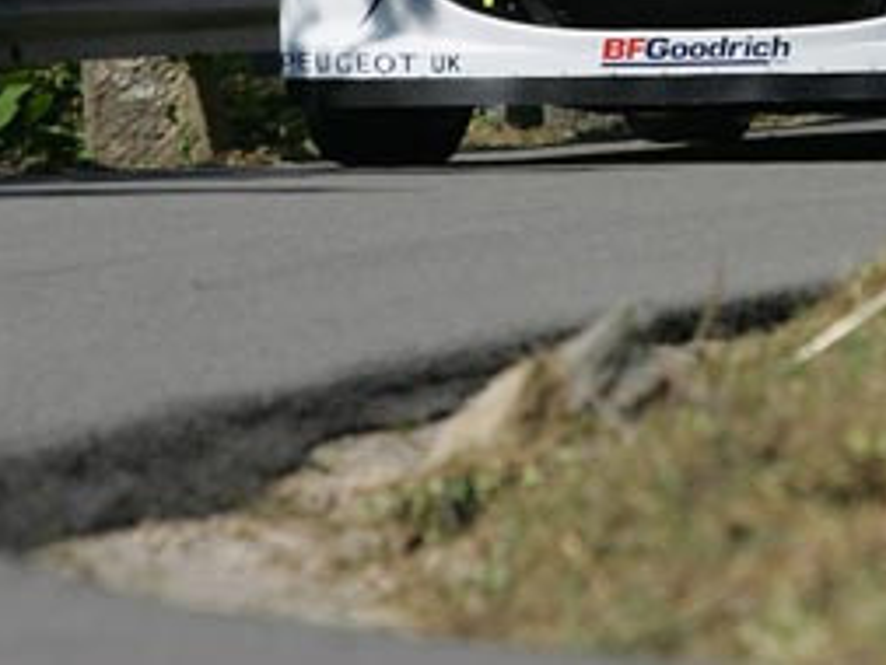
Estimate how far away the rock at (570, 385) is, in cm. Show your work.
Opposite edges: (423, 458), (657, 326)
Actual size ≈ 37.8 cm
Apparent size = √((657 − 423)² + (458 − 326)²) = 269 px
Focal length ≈ 9660 px
Depth = focal length × actual size / apparent size = 9660 × 37.8 / 269 = 1357.4 cm
